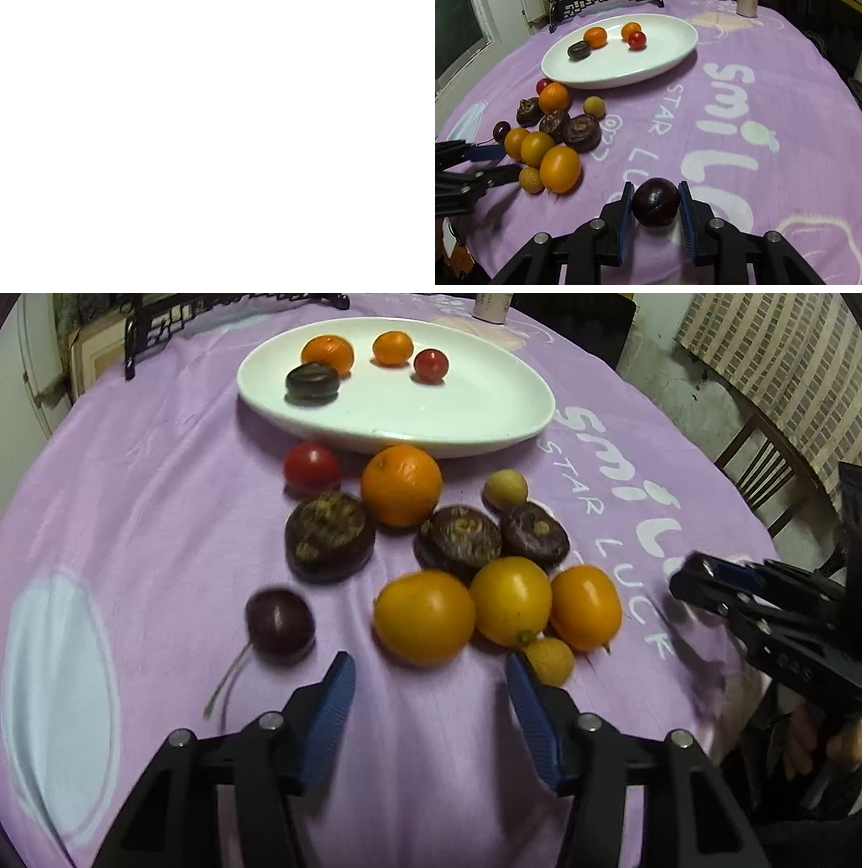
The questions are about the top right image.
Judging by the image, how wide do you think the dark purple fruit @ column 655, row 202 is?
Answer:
2.7 centimetres
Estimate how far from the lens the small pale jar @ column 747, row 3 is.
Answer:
40.0 centimetres
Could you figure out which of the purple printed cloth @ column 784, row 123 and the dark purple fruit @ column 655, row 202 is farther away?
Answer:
the purple printed cloth
